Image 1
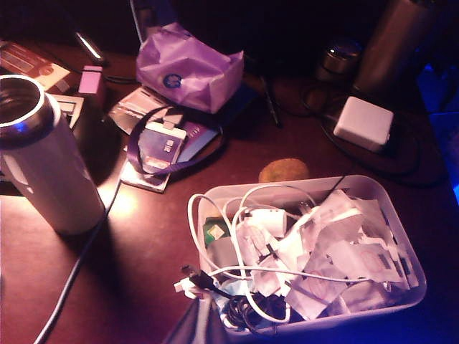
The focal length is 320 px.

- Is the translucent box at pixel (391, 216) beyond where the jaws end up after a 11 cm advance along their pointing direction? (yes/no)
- Yes
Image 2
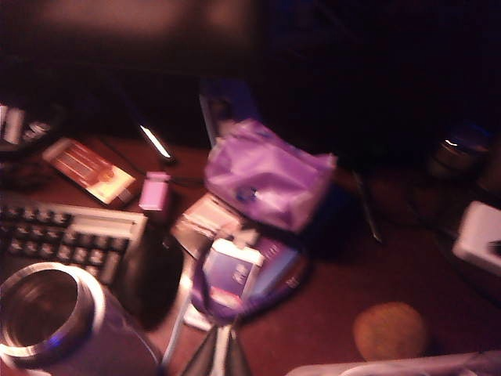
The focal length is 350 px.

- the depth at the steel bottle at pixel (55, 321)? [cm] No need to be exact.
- Roughly 22 cm
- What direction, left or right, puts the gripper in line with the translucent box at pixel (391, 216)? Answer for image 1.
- Right
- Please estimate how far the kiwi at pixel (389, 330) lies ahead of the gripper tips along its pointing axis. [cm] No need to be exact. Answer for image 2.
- Roughly 17 cm
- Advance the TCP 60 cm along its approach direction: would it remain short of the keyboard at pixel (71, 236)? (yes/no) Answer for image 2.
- No
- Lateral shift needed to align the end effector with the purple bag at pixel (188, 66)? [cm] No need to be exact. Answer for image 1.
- Left by 6 cm
